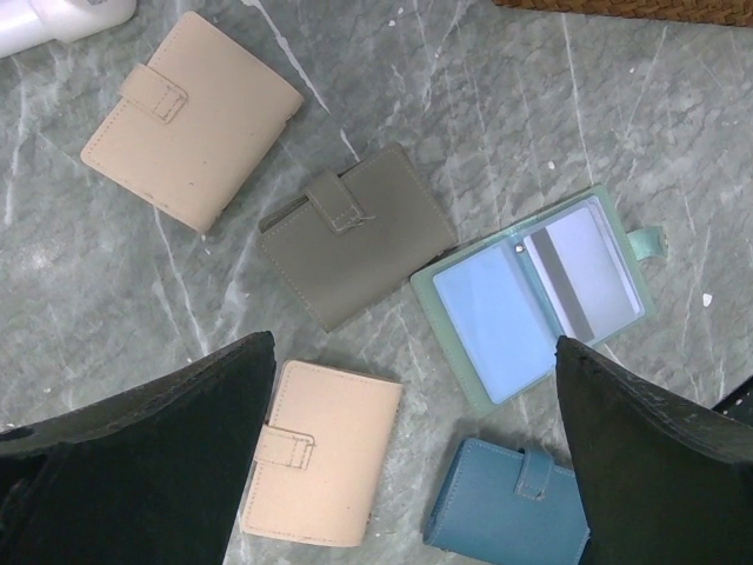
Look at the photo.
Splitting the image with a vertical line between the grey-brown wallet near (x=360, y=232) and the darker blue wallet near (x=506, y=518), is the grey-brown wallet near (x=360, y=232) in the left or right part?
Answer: left
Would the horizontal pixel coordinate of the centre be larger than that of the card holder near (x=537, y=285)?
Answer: no
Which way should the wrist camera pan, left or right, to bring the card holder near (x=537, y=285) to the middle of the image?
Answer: right
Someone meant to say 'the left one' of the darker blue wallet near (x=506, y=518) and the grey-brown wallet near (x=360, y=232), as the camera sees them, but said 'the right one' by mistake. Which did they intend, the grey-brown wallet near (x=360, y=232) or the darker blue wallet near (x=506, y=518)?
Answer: the grey-brown wallet
